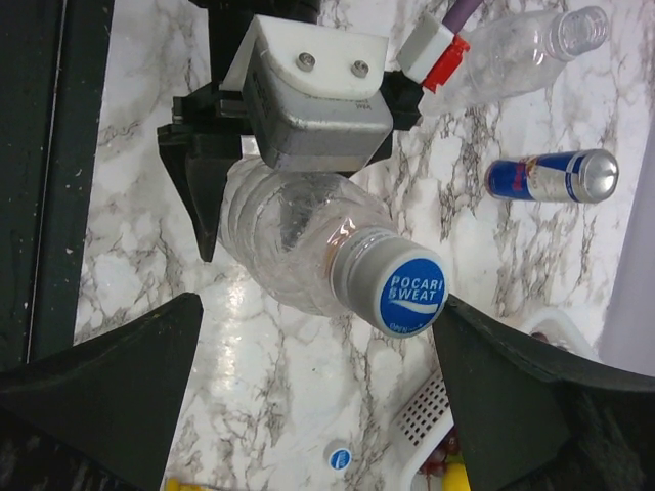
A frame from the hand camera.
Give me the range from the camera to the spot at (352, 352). Roughly 46.8 cm
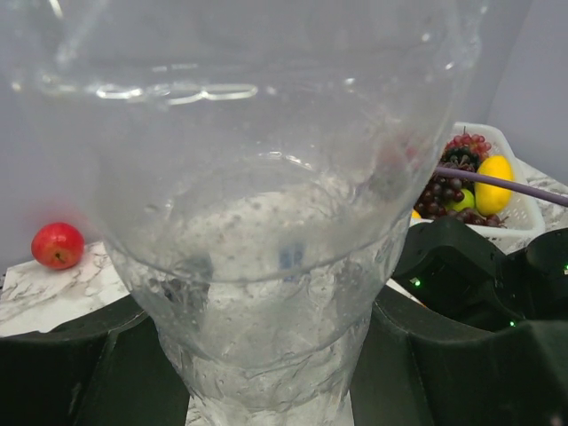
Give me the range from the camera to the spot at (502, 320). Roughly 26.3 cm
